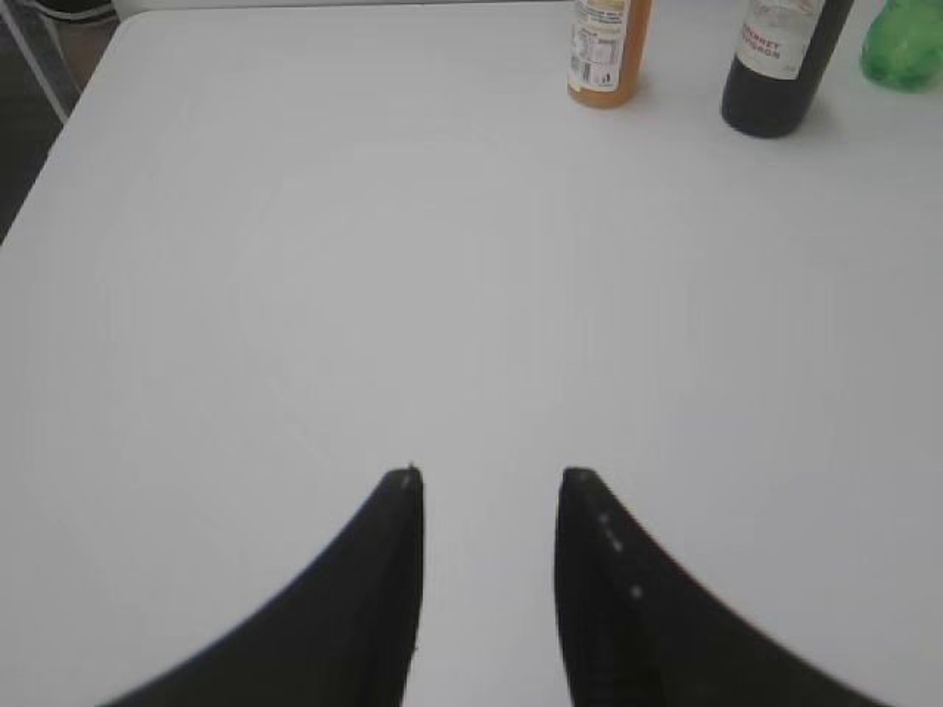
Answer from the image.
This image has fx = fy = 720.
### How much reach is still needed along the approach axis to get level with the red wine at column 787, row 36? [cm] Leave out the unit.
38.6

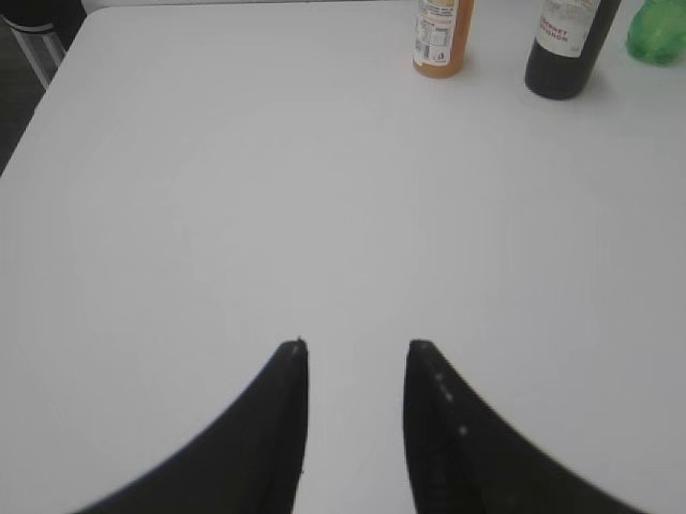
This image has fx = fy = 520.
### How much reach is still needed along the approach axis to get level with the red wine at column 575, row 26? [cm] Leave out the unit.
38.5

